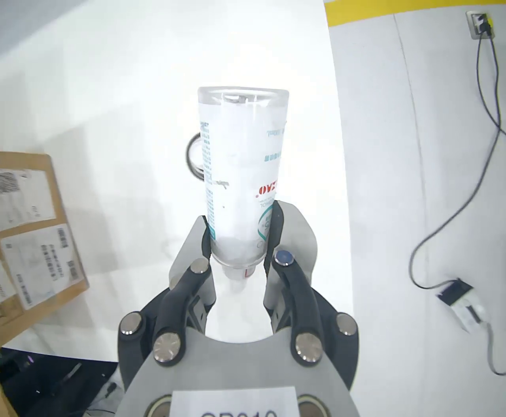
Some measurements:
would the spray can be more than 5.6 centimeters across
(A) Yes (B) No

(B) No

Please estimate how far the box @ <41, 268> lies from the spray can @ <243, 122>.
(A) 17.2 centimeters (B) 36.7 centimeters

(B) 36.7 centimeters

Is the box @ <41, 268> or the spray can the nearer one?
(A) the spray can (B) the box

(A) the spray can

